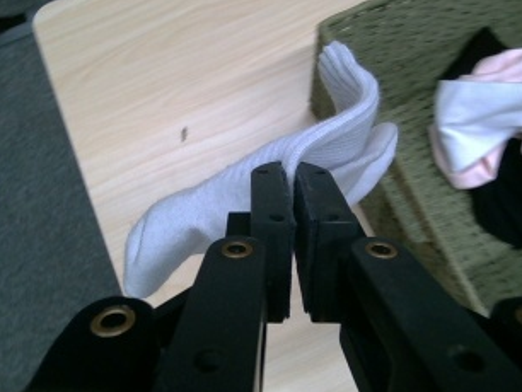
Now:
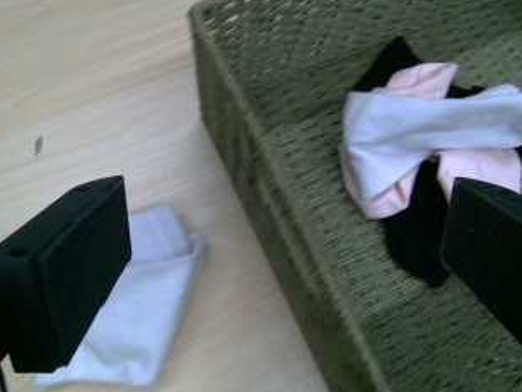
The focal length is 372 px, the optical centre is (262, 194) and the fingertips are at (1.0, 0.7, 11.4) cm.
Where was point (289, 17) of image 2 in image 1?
[391, 22]
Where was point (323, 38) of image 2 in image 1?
[416, 35]
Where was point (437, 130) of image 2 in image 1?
out of view
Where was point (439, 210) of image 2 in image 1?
out of view
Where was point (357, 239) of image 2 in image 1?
[446, 207]
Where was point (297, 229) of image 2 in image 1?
[407, 190]
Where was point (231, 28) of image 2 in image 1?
[345, 35]
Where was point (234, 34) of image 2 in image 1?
[347, 40]
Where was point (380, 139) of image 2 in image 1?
[468, 120]
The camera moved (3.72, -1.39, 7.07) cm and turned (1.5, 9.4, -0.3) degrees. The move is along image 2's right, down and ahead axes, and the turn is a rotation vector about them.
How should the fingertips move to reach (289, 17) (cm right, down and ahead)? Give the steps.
Same point in image 1: (391, 22)
Lens distortion: small
With the camera's turn undone = (391, 22) rotated by (-1.5, -9.4, 0.3) degrees = (326, 41)
Disparity in x = 326 − 289 = 37 px
Pixels from centre = 326 − 262 = 64 px
Depth = (focal length × move right − pixels from centre × move ahead) ÷ disparity = (372 × 3.72 − 64 × 7.07) ÷ 37 = (1383.84 − 452.48) ÷ 37 = 931.36 ÷ 37 = 25.2 cm
Right of the camera = (x − centre x) × depth ÷ focal length = (289 − 262) × 25.2 ÷ 372 = 1.8 cm
Down from the camera = (y − centre y) × depth ÷ focal length = (17 − 194) × 25.2 ÷ 372 = -12.0 cm
From the fingertips = (right, down, depth) − fingertips = (1.8, -12.0, 25.2) − (1.0, 0.7, 11.4) = (0.8, -12.7, 13.8) cm
Between the fingers? no
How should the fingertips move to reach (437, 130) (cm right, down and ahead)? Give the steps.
Same point in image 1: out of view, so can't triangulate
Depth by eye ≈ 26.7 cm
Right of the camera = (x − centre x) × depth ÷ focal length = (437 − 262) × 26.7 ÷ 372 = 12.6 cm
Down from the camera = (y − centre y) × depth ÷ focal length = (130 − 194) × 26.7 ÷ 372 = -4.6 cm
From the fingertips = (right, down, depth) − fingertips = (12.6, -4.6, 26.7) − (1.0, 0.7, 11.4) = (11.6, -5.3, 15.3) cm
Between the fingers? no
